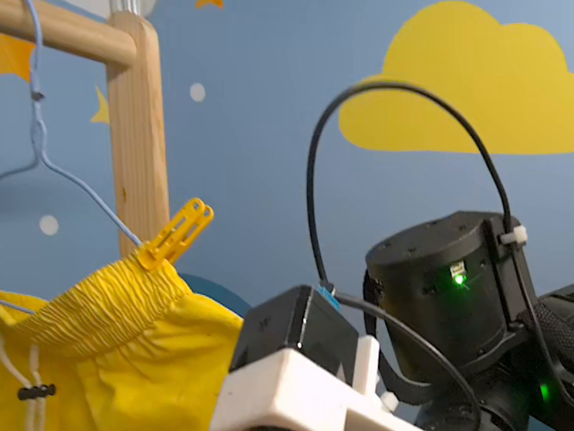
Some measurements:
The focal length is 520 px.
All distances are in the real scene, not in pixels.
Please give distance of the point at (482,232) from the point at (142,327). Answer in a sentence.
The actual distance between the point at (482,232) and the point at (142,327) is close to 0.239 meters.

Kindly provide the distance between the point at (403,103) and the point at (82,312). Answer in a sentence.
distance from the point at (403,103) to the point at (82,312) is roughly 0.472 meters

Report the depth value at the point at (142,327). Answer in a sentence.
In camera coordinates, the point at (142,327) has a depth of 0.366 meters.

